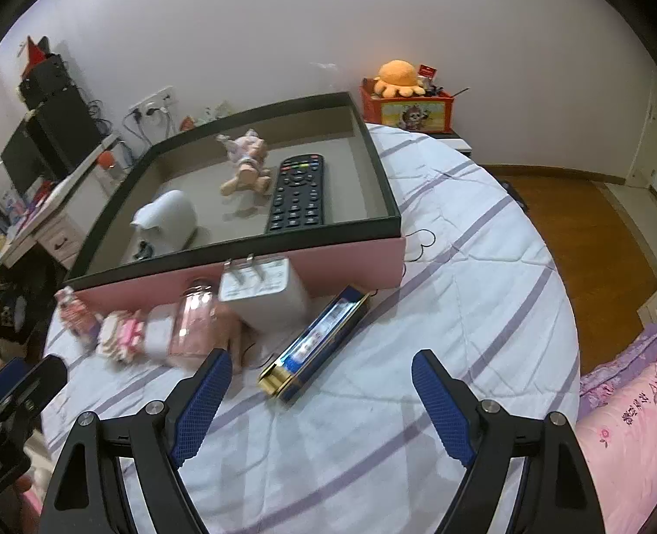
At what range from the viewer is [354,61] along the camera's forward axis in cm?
84.3

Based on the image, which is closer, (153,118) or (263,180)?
(263,180)

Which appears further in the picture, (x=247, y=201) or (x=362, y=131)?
(x=247, y=201)

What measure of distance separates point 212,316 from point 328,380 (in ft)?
0.249

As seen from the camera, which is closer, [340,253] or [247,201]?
[340,253]

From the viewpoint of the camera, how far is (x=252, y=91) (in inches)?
35.80

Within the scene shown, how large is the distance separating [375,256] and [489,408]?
0.100 meters

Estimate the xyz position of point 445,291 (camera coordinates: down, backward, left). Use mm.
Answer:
(15, -163, -77)

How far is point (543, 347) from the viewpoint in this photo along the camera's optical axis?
0.409 ft

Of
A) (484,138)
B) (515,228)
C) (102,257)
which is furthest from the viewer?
(484,138)

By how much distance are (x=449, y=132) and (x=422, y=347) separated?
3.464 feet

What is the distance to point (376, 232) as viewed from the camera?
13.6 cm

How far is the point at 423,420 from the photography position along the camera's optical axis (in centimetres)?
11.8

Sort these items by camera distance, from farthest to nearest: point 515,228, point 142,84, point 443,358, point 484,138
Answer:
point 484,138 > point 142,84 > point 515,228 > point 443,358

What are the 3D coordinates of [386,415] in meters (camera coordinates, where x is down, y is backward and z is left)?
(0.078, -0.124, -0.031)

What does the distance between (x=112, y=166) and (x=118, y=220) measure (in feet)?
2.950

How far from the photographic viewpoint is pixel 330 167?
263 millimetres

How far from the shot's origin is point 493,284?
0.159 m

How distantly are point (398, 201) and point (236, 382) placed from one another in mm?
188

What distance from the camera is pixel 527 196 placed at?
1206 millimetres

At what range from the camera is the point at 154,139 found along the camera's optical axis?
3.170 feet

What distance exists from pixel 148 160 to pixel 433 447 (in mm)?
428

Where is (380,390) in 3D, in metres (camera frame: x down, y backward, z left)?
(0.067, -0.133, -0.029)
